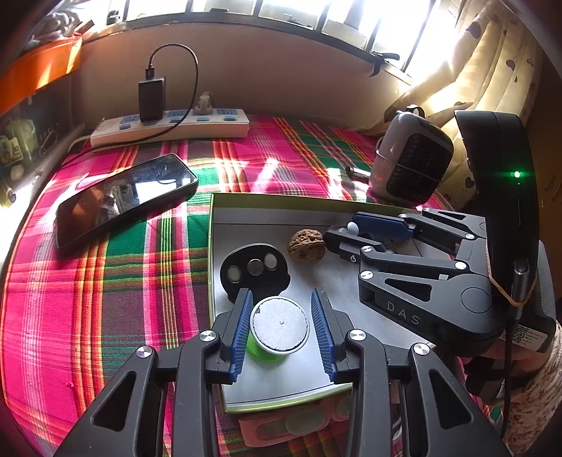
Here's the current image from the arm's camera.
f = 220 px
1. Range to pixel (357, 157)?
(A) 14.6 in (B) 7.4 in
A
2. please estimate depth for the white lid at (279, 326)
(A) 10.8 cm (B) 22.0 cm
A
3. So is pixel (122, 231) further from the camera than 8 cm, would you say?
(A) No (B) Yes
B
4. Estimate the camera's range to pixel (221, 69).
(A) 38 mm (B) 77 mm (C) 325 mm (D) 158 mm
C
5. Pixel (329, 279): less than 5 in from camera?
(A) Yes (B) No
B
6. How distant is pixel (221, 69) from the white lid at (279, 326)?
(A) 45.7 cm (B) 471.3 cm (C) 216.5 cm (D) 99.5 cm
A
